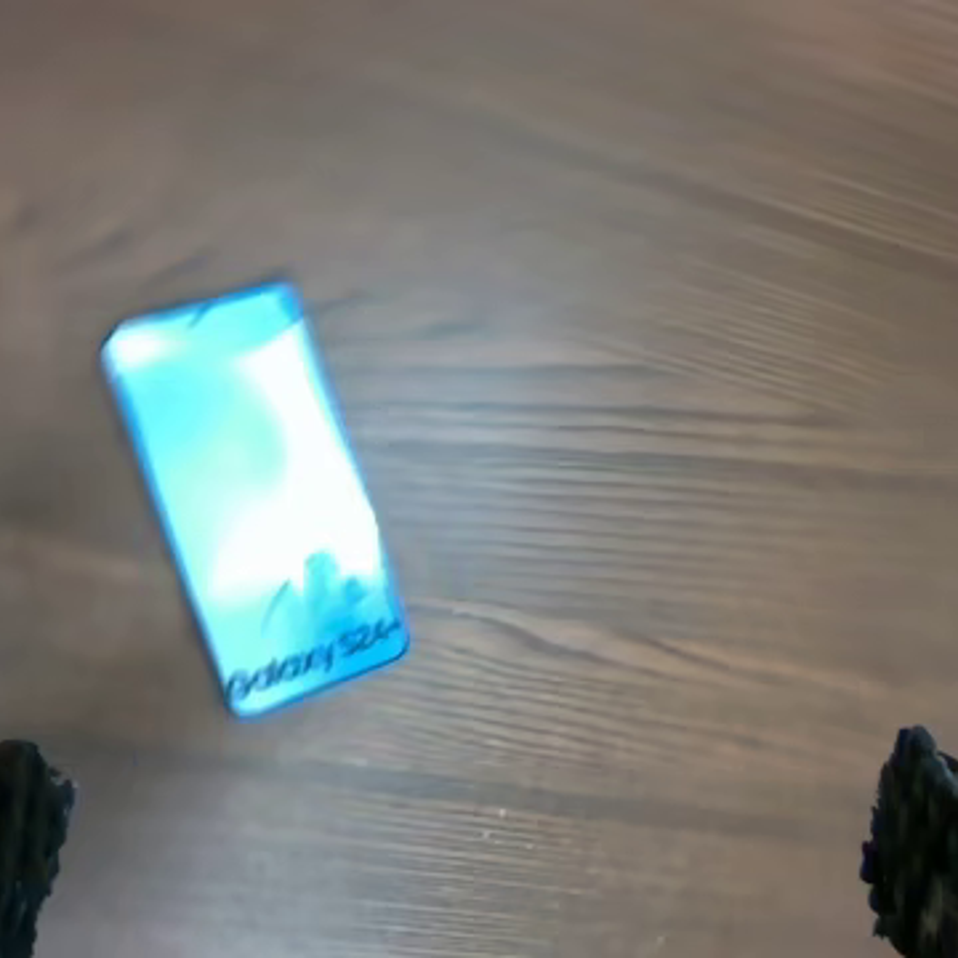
I need the width of the phone.
a) 75 millimeters b) 151 millimeters
a
So how long's the phone?
a) 73 millimeters b) 738 millimeters c) 341 millimeters d) 158 millimeters
d
